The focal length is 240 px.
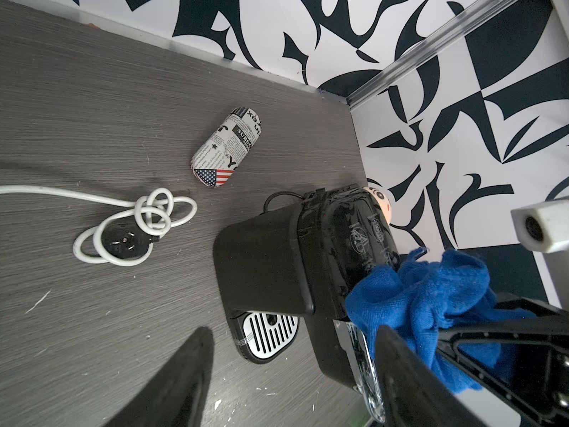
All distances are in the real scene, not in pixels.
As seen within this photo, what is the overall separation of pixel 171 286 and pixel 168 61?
33.8 cm

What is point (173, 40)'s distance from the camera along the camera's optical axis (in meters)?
0.43

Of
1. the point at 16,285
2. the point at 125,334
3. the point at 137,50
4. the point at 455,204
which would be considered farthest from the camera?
the point at 455,204

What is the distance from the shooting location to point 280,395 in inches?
15.65

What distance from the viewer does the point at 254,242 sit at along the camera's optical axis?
0.945ft

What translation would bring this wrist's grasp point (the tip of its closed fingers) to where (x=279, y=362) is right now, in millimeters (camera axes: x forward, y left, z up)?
(311, 9, -186)

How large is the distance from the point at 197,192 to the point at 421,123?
60.0 cm

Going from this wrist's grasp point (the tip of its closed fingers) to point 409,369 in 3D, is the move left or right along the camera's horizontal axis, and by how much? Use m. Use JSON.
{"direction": "right", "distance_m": 0.040}

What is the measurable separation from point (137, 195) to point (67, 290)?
12.3cm

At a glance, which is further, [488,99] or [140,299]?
[488,99]

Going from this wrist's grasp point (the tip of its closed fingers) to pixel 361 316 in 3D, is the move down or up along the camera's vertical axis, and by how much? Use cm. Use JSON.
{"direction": "down", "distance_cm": 2.3}

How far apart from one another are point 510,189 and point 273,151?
52.4cm

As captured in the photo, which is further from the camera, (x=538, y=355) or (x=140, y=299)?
(x=140, y=299)

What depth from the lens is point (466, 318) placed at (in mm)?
167

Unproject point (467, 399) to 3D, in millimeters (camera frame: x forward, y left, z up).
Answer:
(602, -458, -435)

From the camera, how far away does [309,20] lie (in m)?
0.45

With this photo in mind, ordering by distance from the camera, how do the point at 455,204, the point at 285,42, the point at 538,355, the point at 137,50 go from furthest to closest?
the point at 455,204 → the point at 285,42 → the point at 137,50 → the point at 538,355

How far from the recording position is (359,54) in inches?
22.83

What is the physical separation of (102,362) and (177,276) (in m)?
0.11

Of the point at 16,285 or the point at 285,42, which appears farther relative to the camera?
the point at 285,42

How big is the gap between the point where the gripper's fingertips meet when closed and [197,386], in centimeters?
4.0

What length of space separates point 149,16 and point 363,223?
449 mm

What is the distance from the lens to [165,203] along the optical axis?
33.4 cm

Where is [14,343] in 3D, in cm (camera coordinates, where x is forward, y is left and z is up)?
(24.0, 26.1, -11.7)

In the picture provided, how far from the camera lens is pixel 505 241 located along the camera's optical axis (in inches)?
20.84

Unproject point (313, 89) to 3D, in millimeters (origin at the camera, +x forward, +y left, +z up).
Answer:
(658, -83, 326)

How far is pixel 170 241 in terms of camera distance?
1.120 ft
